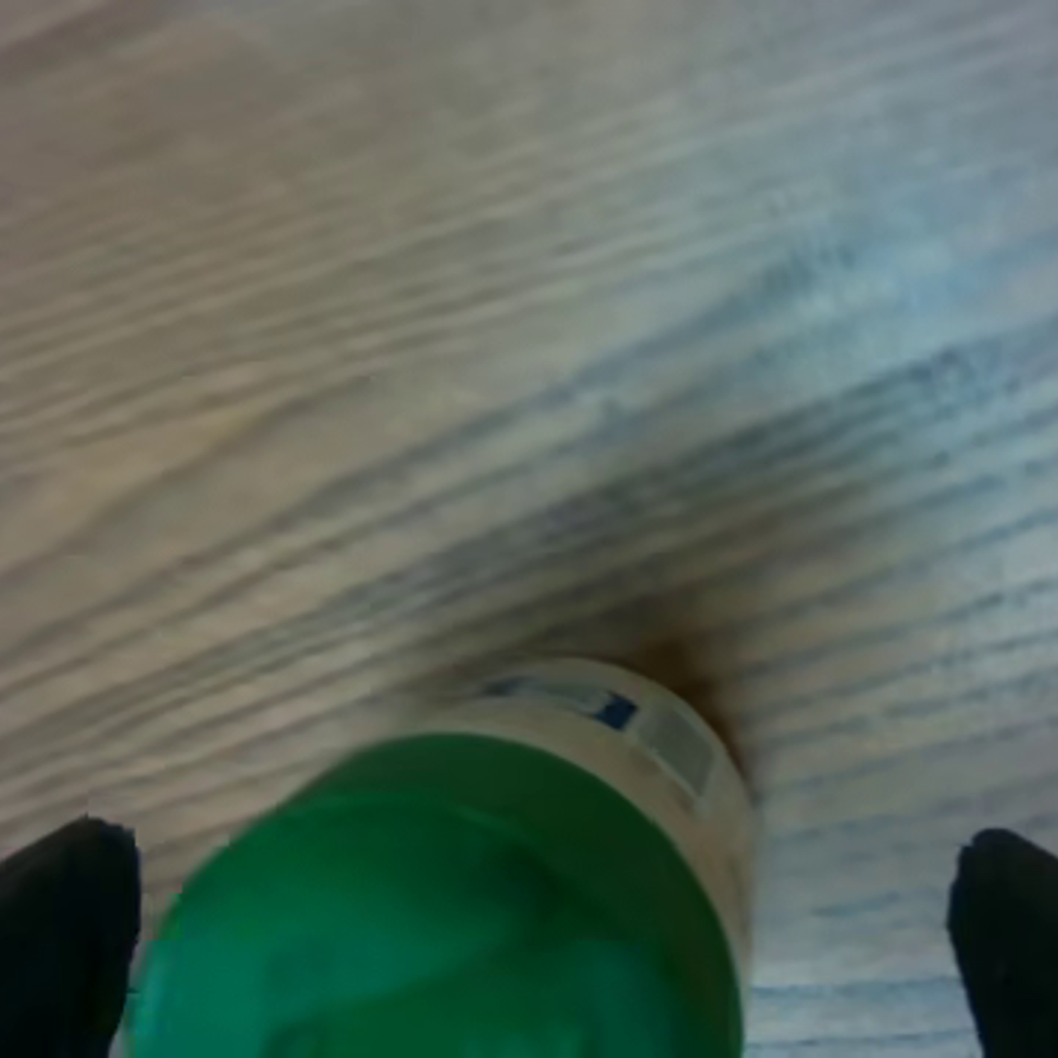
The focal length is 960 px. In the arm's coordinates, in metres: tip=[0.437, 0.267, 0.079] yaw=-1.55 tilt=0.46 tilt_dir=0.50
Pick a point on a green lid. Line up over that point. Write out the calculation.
Green lid: pixel (456, 897)
Where the gripper would land: (547, 875)
Gap right in the picture ≈ -0.007 m
Gap up in the picture ≈ 0.000 m
Picture right, in the arm's axes = (cos(yaw), sin(yaw)) = (cos(-1.55), sin(-1.55)) = (0.021, -1.000)
Picture up, in the arm's axes = (-sin(yaw), cos(yaw)) = (1.000, 0.021)
Move = gap right × picture right + gap up × picture up = -0.007 × (0.021, -1.000) + 0.000 × (1.000, 0.021) = (0.000, 0.007) m
New position = tip + move = (0.437, 0.267) + (0.000, 0.007) = (0.437, 0.274) m
Distance to move = √(0.000² + 0.007²) = 0.007 m
Lined up to begin with (within 0.02 m)? 0.007 < 0.02, so yes
